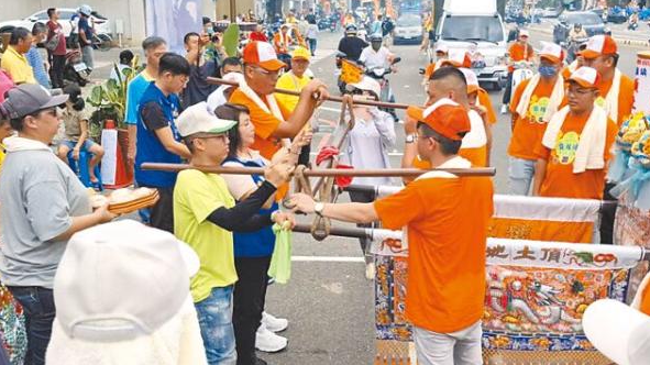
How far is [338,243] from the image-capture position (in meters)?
6.87

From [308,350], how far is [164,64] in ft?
7.86

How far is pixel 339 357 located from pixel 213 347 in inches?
57.3

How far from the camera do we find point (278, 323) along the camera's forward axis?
505 cm

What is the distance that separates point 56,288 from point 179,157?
3.92 meters

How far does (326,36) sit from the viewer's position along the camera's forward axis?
146 feet

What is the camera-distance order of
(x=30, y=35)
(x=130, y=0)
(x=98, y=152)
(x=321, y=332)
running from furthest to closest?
(x=130, y=0) → (x=30, y=35) → (x=98, y=152) → (x=321, y=332)

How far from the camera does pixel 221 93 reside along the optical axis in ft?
19.3

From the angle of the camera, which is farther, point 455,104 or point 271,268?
point 271,268

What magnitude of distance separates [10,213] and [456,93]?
3058mm

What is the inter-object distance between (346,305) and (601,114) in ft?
8.03

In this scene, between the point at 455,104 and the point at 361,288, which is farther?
the point at 361,288

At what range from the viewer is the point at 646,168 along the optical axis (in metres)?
4.10

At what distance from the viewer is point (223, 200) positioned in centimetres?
330

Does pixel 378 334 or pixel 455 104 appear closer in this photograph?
pixel 455 104

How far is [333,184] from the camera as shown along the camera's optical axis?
5065 mm

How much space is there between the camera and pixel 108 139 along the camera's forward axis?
7.63 m

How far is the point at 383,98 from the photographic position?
13.0 m

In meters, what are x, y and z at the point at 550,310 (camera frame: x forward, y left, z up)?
(4.08, -1.39, -0.79)

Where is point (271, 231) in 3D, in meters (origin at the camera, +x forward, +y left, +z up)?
(3.97, 0.31, -0.29)

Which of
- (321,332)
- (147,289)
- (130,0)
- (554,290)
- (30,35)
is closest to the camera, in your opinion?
(147,289)

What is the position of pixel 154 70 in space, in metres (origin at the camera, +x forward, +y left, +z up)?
(6.23, 1.55, 1.02)

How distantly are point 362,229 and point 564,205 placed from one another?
1642 mm
